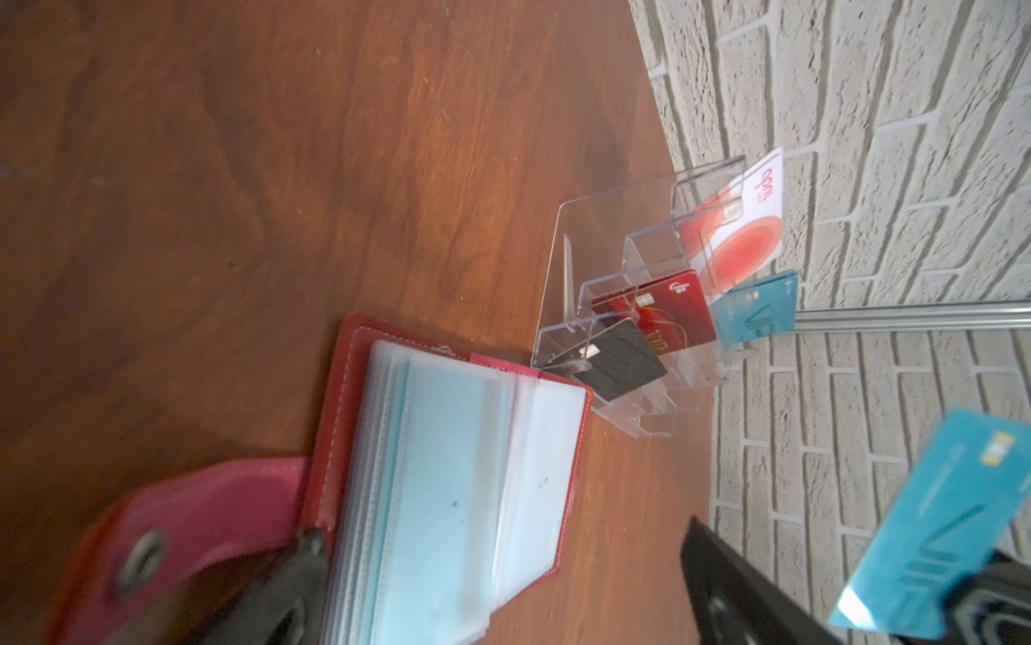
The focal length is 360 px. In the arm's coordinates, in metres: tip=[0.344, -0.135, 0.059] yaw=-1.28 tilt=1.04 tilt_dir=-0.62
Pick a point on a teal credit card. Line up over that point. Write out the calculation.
Teal credit card: pixel (904, 572)
Spot straight below the gripper: (419, 517)
Offset right in the image: about 0.120 m
Offset up in the image: about -0.027 m
Image right, in the arm's axes = (cos(yaw), sin(yaw)) = (cos(-1.28), sin(-1.28)) = (0.287, -0.958)
Image up, in the arm's axes = (-sin(yaw), cos(yaw)) = (0.958, 0.287)
Move = offset right * image right + offset up * image up = 0.120 * (0.287, -0.958) + (-0.027) * (0.958, 0.287) = (0.009, -0.123) m
New position = tip + move = (0.344, -0.135) + (0.009, -0.123) = (0.353, -0.258) m
Length of the move = sqrt(0.009^2 + (-0.123)^2) = 0.123 m
Lined up already (within 0.02 m)? 0.123 >= 0.02, so no
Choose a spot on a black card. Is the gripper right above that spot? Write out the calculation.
Black card: pixel (621, 357)
Spot straight below the gripper: (419, 517)
Offset right in the image: about 0.129 m
Offset up in the image: about 0.049 m
Image right, in the arm's axes = (cos(yaw), sin(yaw)) = (cos(-1.28), sin(-1.28)) = (0.287, -0.958)
Image up, in the arm's axes = (-sin(yaw), cos(yaw)) = (0.958, 0.287)
Move = offset right * image right + offset up * image up = 0.129 * (0.287, -0.958) + 0.049 * (0.958, 0.287) = (0.084, -0.110) m
New position = tip + move = (0.344, -0.135) + (0.084, -0.110) = (0.428, -0.245) m
Length of the move = sqrt(0.084^2 + (-0.110)^2) = 0.138 m
Lined up (within 0.02 m)? 0.138 >= 0.02, so no
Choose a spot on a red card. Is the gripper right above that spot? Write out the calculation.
Red card: pixel (667, 301)
Spot straight below the gripper: (419, 517)
Offset right in the image: about 0.130 m
Offset up in the image: about 0.077 m
Image right, in the arm's axes = (cos(yaw), sin(yaw)) = (cos(-1.28), sin(-1.28)) = (0.287, -0.958)
Image up, in the arm's axes = (-sin(yaw), cos(yaw)) = (0.958, 0.287)
Move = offset right * image right + offset up * image up = 0.130 * (0.287, -0.958) + 0.077 * (0.958, 0.287) = (0.111, -0.102) m
New position = tip + move = (0.344, -0.135) + (0.111, -0.102) = (0.455, -0.237) m
Length of the move = sqrt(0.111^2 + (-0.102)^2) = 0.151 m
Lined up (within 0.02 m)? 0.151 >= 0.02, so no
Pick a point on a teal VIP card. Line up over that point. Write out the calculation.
Teal VIP card: pixel (753, 312)
Spot straight below the gripper: (419, 517)
Offset right in the image: about 0.255 m
Offset up in the image: about 0.083 m
Image right, in the arm's axes = (cos(yaw), sin(yaw)) = (cos(-1.28), sin(-1.28)) = (0.287, -0.958)
Image up, in the arm's axes = (-sin(yaw), cos(yaw)) = (0.958, 0.287)
Move = offset right * image right + offset up * image up = 0.255 * (0.287, -0.958) + 0.083 * (0.958, 0.287) = (0.153, -0.220) m
New position = tip + move = (0.344, -0.135) + (0.153, -0.220) = (0.497, -0.355) m
Length of the move = sqrt(0.153^2 + (-0.220)^2) = 0.268 m
Lined up already (within 0.02 m)? 0.268 >= 0.02, so no
